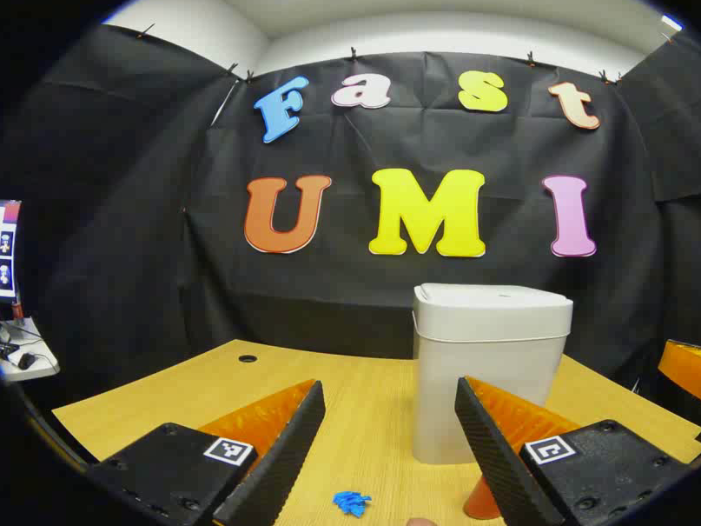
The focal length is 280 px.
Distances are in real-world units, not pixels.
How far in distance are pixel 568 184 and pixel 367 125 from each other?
0.692m

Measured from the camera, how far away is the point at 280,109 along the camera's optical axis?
0.879 meters

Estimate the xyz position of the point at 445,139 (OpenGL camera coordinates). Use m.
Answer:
(0.285, 0.451, -0.768)

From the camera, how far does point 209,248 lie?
866 millimetres

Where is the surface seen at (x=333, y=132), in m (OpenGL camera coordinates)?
(-0.071, 0.489, -0.832)

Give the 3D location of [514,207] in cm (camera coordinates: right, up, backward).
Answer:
(48.7, 19.6, -71.5)

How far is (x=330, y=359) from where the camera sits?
70.6 cm

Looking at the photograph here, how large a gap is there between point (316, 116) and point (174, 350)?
1053mm

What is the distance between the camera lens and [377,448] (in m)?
0.324

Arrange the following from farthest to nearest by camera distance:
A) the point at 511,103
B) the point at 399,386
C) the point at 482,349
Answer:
the point at 511,103 → the point at 399,386 → the point at 482,349

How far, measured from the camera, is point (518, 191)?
0.715 m

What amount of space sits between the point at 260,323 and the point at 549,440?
85.0 cm

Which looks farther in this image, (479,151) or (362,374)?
(479,151)

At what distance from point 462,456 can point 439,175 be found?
0.786 metres

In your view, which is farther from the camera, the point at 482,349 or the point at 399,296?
the point at 399,296

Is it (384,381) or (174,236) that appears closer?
(384,381)

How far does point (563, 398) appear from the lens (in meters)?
0.385

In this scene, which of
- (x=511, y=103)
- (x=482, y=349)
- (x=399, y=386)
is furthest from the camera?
(x=511, y=103)

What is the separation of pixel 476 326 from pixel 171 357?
99.9 centimetres

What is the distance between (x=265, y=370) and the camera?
0.599 meters

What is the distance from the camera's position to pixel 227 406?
1.356 feet

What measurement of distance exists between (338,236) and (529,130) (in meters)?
0.770

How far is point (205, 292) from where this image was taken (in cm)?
86.2
